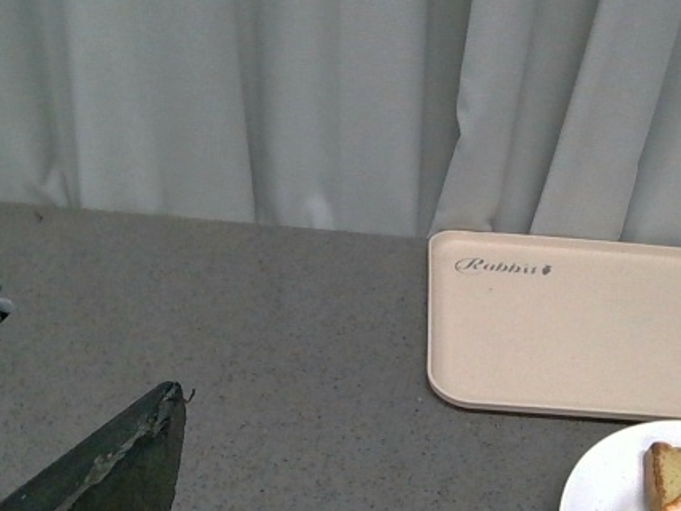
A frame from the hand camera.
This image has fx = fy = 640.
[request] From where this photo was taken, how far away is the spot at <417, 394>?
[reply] 48.9 cm
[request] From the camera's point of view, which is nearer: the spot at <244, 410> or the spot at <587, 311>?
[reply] The spot at <244, 410>
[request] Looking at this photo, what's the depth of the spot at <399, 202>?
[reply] 68.2 cm
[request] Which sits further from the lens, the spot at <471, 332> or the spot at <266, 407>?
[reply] The spot at <471, 332>
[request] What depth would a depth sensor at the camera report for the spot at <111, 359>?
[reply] 52.3 cm
